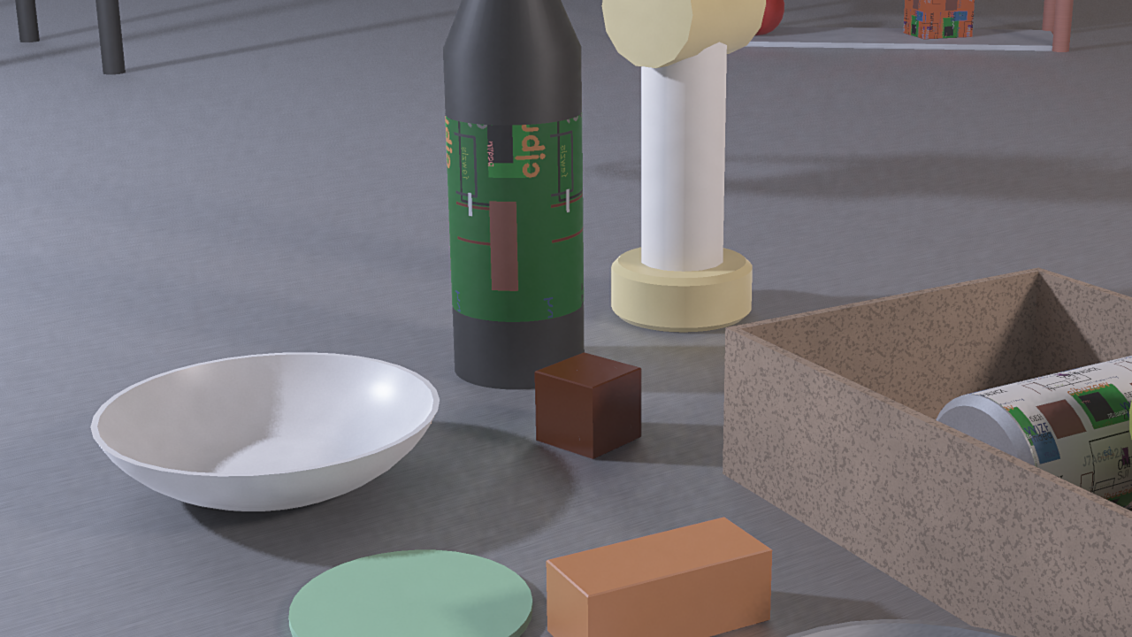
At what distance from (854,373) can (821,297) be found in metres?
0.263

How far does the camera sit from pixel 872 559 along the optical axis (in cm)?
67.3

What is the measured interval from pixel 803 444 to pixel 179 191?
81.4 centimetres

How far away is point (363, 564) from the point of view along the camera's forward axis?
0.672m

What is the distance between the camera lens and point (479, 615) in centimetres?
62.7

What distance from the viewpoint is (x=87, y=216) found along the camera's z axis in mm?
1286

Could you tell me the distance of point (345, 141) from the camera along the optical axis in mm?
1571

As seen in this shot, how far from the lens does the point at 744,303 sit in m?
0.991

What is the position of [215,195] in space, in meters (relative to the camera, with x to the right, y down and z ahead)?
(-0.300, -0.105, 1.350)

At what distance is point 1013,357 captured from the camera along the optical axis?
83.8cm

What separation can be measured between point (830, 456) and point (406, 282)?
1.543 feet

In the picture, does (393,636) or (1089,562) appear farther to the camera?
(393,636)

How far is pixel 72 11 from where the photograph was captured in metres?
2.679

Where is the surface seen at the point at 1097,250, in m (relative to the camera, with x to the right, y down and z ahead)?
(0.387, -0.049, 1.146)

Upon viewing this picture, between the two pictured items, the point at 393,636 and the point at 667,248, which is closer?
the point at 393,636

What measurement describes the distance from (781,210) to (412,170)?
357 mm

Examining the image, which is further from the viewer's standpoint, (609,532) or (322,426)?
(322,426)
